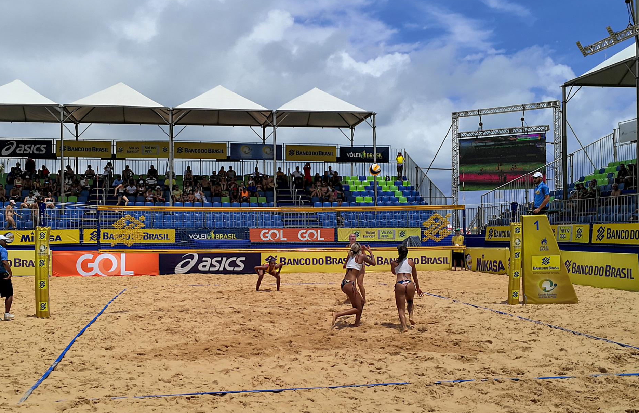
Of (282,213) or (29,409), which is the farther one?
(282,213)

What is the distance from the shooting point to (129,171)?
2674 centimetres

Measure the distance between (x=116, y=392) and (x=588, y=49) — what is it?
19.9 metres

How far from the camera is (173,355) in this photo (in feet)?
25.4

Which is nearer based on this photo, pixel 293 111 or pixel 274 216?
pixel 274 216

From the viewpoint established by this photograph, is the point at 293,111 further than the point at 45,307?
Yes

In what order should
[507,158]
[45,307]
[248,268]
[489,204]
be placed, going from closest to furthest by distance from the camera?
[45,307]
[248,268]
[489,204]
[507,158]

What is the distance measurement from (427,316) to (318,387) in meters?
4.81

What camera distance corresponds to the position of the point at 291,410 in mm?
5511

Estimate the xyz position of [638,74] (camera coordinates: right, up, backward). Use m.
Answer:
(10.89, 4.50, -17.92)

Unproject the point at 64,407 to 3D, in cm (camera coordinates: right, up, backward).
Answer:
(-269, -211, -561)

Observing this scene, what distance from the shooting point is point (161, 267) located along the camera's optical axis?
63.2 feet

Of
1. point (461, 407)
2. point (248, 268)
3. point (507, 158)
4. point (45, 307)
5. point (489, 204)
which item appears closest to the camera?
point (461, 407)

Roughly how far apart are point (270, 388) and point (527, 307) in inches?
292

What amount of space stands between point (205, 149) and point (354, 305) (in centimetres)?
2041

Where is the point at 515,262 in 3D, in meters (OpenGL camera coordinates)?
(4.47, -1.28, -12.07)

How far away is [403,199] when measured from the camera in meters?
27.5

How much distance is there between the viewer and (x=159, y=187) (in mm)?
25363

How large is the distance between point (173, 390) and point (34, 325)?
5.33 meters

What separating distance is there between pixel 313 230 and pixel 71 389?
52.0 feet

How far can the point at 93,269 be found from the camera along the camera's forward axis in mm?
18712

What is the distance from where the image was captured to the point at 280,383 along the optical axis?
6379mm

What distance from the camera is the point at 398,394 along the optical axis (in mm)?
5934
